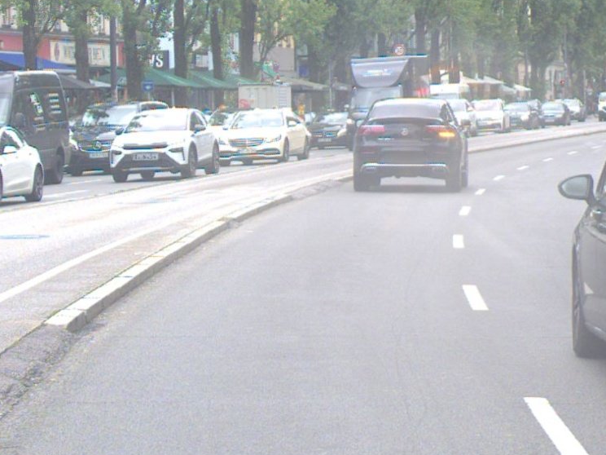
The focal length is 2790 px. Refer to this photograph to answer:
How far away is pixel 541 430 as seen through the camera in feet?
43.5

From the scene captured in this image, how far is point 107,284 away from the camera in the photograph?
21.9m

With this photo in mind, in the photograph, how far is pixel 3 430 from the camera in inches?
505

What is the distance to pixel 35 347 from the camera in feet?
53.6

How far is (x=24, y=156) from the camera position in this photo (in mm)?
48753

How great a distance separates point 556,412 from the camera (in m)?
13.9

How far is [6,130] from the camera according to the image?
165ft

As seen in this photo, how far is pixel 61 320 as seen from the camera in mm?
18259
